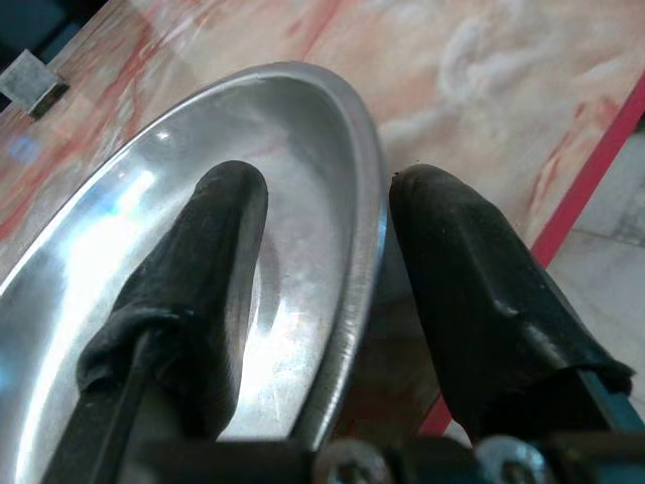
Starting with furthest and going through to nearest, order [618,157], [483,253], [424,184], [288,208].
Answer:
[288,208]
[618,157]
[424,184]
[483,253]

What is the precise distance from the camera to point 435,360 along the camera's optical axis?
0.244 feet

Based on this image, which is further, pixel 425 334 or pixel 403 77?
pixel 403 77

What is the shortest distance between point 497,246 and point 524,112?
78mm

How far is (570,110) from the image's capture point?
0.376 ft

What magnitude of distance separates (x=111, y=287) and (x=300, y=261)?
111 millimetres

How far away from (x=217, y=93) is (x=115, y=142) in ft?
0.672

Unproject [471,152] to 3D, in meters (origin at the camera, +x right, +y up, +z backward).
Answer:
(0.046, 0.026, -0.125)

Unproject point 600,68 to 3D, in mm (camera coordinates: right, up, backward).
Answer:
(80, 49, -116)

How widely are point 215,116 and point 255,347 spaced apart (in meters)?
0.103

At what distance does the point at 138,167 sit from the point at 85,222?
0.038 meters

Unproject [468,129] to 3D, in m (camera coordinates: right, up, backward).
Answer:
(0.047, 0.035, -0.130)

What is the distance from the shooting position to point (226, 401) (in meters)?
0.069

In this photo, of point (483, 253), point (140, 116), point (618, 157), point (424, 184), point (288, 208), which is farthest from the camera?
point (140, 116)

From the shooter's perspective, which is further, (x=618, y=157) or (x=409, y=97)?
(x=409, y=97)

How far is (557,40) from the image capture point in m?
0.129

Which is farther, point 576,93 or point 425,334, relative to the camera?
point 576,93

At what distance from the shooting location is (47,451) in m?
0.147

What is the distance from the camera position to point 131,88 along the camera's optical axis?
392 mm

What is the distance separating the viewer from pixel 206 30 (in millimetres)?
359

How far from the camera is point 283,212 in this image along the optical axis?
14.5 centimetres

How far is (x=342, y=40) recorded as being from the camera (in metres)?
0.209

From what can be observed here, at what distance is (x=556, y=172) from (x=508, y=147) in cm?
1.7
